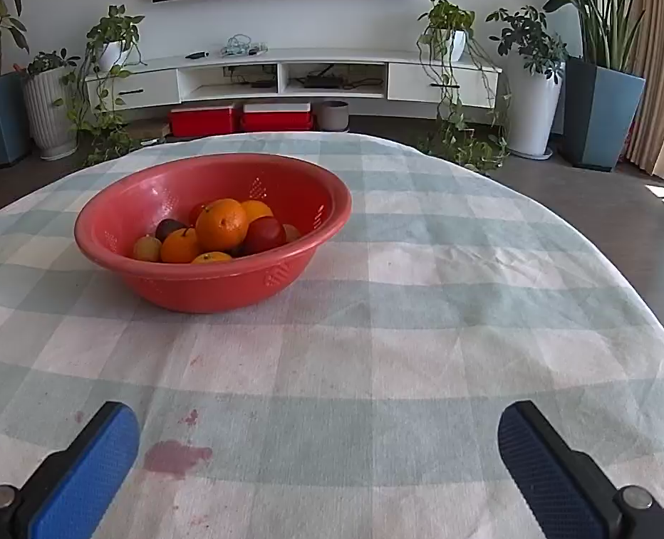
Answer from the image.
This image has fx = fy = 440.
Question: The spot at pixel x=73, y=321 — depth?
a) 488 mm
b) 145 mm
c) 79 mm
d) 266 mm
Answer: d)

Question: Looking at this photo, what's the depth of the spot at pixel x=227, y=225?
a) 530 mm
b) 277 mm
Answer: b)

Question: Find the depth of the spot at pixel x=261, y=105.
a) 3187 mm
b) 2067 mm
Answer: b)

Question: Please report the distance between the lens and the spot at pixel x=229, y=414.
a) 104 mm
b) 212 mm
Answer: b)

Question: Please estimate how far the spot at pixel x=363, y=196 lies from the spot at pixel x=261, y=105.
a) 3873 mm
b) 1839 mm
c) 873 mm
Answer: b)

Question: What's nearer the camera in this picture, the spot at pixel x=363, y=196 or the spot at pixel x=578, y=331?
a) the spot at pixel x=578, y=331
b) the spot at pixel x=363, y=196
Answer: a)

